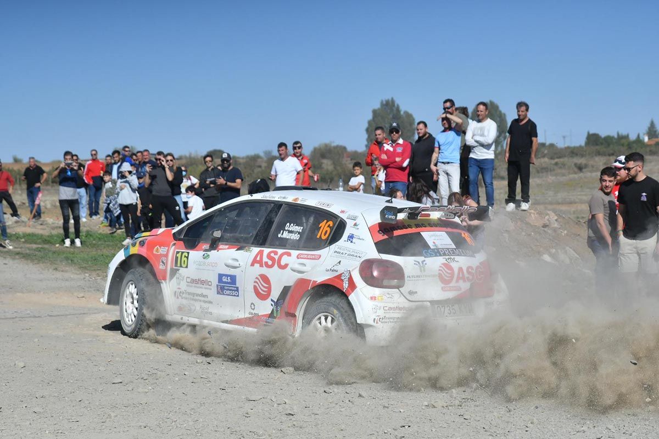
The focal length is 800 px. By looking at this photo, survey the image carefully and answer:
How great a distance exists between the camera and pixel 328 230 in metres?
7.57

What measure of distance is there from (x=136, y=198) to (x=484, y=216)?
11405 mm

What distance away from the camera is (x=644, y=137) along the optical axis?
6769 cm

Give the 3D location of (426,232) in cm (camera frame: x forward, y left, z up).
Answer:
(753, -92, -13)

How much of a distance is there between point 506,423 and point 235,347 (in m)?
3.18

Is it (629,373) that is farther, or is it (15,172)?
(15,172)

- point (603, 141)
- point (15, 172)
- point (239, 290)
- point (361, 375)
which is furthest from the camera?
point (603, 141)

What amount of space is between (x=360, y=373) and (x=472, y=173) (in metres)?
8.53

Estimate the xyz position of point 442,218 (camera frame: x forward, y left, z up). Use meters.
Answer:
(7.82, -1.11, 0.01)

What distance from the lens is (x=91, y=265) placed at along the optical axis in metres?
16.2

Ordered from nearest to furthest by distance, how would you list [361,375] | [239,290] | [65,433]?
[65,433], [361,375], [239,290]

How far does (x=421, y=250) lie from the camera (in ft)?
23.9

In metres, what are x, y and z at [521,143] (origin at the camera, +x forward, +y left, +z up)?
(14.73, -3.55, 1.41)

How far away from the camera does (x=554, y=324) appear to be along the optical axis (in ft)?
21.2

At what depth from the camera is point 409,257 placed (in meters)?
7.16

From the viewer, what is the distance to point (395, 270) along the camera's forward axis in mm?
7027

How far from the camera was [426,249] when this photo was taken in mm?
7332

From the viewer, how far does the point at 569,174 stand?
168 ft

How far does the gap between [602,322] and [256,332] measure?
3251 millimetres

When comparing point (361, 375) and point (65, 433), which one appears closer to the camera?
point (65, 433)

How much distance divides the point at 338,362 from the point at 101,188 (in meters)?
19.4

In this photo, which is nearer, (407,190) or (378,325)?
(378,325)

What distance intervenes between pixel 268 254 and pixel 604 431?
12.1 ft
